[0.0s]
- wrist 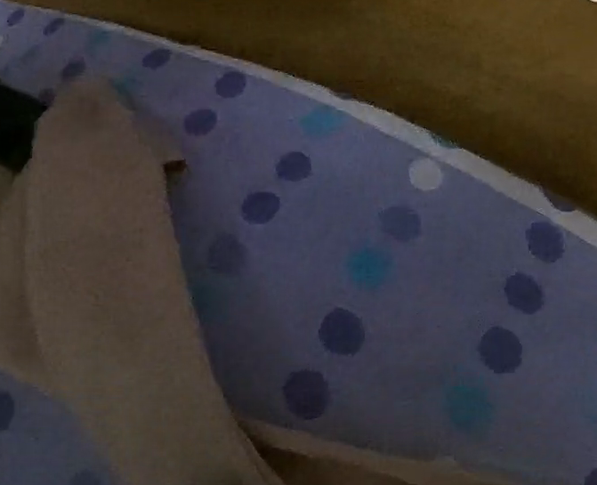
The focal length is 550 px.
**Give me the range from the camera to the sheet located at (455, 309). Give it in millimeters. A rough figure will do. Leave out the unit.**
146

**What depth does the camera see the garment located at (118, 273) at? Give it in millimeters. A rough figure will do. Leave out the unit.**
150

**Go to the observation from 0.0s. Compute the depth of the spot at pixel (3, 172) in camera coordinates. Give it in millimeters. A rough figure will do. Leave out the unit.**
183

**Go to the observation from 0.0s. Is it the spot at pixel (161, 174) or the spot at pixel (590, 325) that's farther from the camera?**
spot at pixel (161, 174)

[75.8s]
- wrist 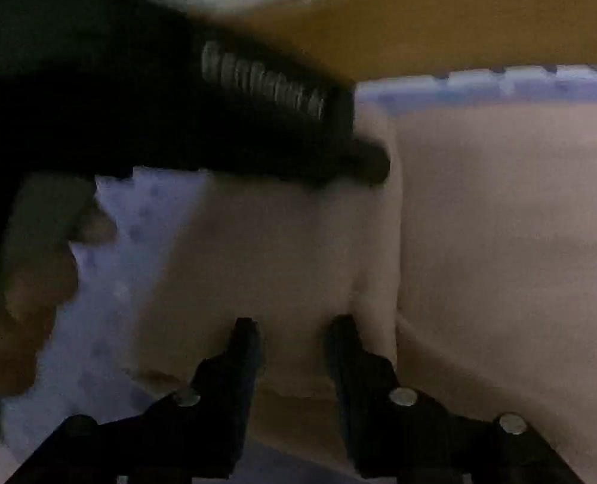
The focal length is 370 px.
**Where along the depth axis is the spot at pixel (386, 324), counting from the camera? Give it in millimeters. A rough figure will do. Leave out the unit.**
126

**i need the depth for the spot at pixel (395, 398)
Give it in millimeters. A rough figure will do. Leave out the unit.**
76

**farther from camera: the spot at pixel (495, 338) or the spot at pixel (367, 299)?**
spot at pixel (367, 299)

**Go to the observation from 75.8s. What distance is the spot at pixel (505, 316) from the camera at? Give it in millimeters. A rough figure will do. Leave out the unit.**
115

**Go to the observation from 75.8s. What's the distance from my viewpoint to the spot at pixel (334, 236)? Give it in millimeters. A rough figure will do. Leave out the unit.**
153

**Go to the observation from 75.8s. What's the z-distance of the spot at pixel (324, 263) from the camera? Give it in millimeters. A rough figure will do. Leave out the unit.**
148

